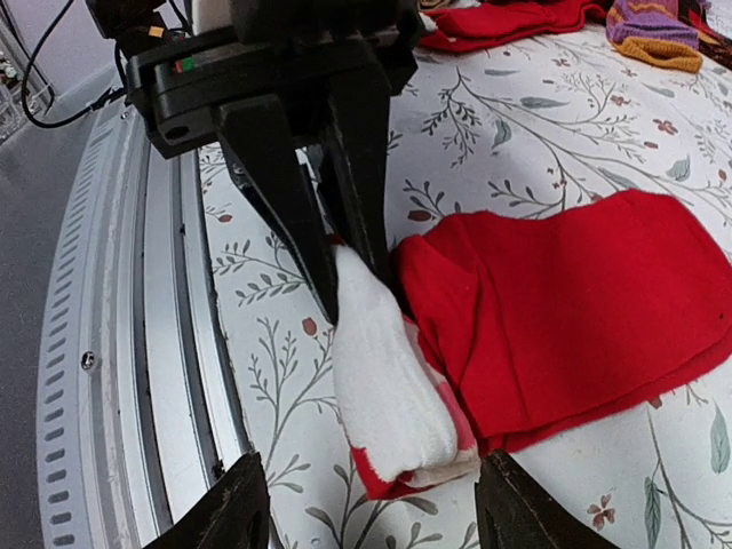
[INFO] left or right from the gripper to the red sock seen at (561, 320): Right.
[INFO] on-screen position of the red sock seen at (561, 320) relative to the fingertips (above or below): Above.
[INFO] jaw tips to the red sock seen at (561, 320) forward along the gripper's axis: 4.5 cm.
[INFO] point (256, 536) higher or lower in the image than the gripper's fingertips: Lower.
